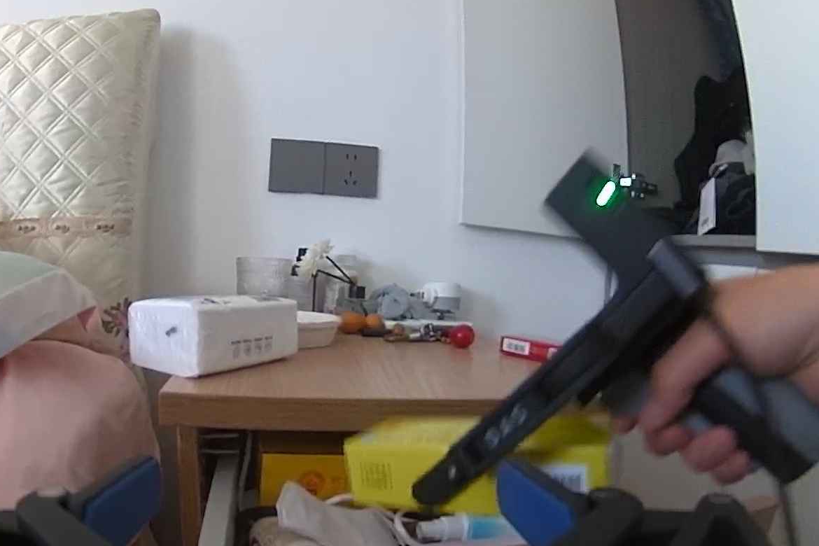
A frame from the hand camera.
Operator: If the fingers spread to 3 cm, is the white plastic-wrapped tissue pack too wide for them?
Robot: Yes
Operator: in this photo, which way does the white plastic-wrapped tissue pack have to slide to end up at the red ball: right or left?
Robot: right
Operator: If the red ball were pushed to the white plastic-wrapped tissue pack, would it move closer to the viewer or farther from the viewer?
Robot: closer
